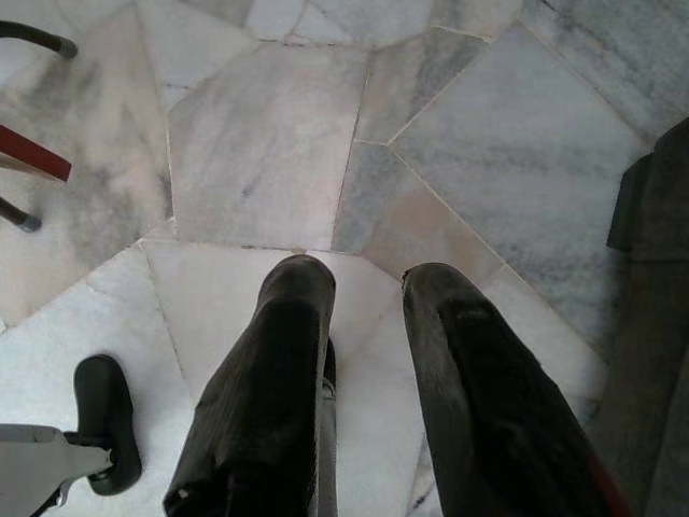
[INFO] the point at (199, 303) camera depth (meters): 0.644
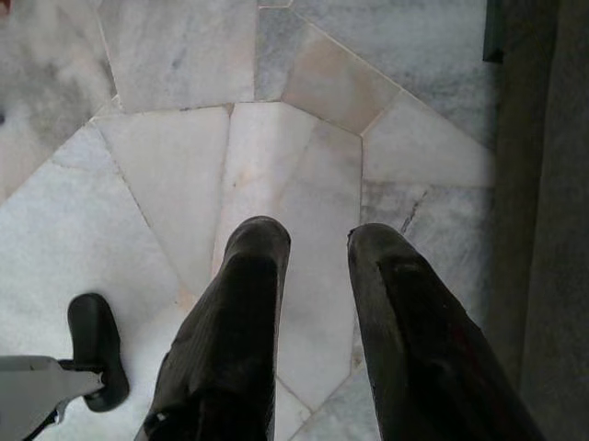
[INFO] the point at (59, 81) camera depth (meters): 0.649
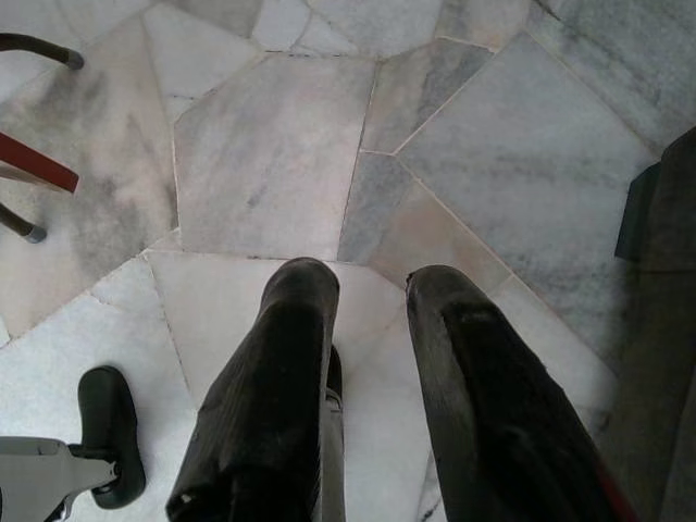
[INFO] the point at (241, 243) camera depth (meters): 0.655
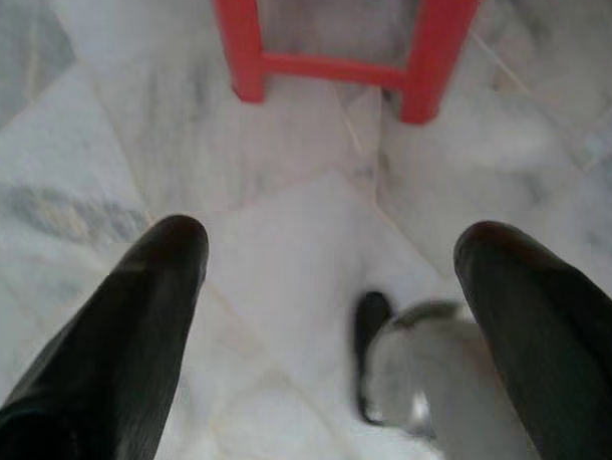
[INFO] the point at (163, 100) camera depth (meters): 0.675
